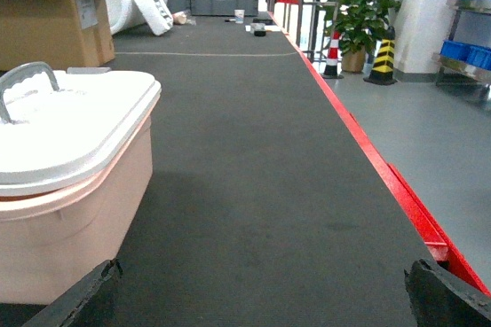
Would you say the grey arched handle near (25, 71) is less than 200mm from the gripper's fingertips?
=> no
